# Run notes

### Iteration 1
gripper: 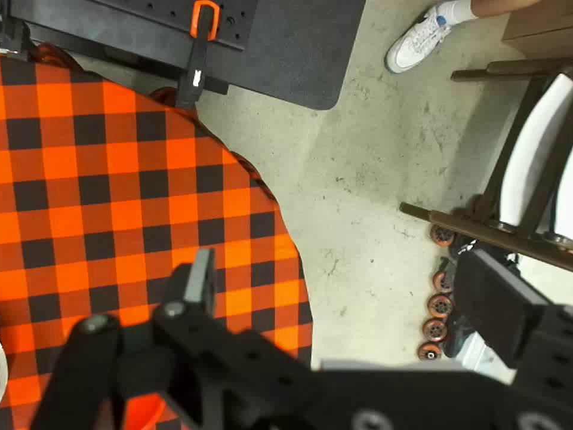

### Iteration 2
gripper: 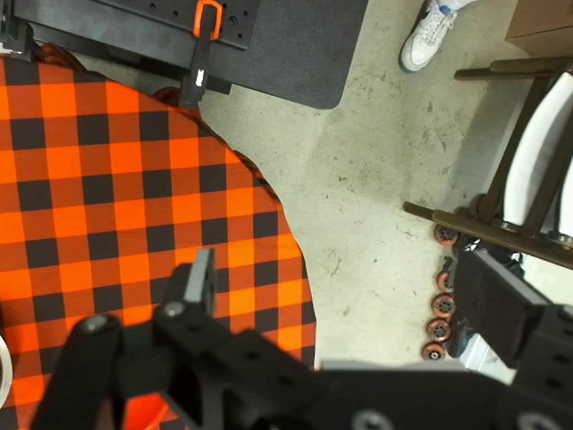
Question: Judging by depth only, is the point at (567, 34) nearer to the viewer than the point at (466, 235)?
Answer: Yes.

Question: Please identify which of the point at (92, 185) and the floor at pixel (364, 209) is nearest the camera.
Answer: The point at (92, 185).

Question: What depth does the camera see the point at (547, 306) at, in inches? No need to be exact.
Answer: 5 inches.

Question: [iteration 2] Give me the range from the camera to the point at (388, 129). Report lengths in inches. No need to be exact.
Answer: 62 inches.

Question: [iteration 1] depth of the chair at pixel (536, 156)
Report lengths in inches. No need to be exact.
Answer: 43 inches.

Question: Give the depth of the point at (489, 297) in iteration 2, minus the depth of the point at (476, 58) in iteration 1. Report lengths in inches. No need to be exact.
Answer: -58 inches.

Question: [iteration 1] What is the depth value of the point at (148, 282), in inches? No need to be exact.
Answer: 25 inches.

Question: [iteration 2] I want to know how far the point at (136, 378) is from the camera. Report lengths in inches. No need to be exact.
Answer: 4 inches.

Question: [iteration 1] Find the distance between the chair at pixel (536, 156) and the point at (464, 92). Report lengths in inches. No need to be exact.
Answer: 24 inches.

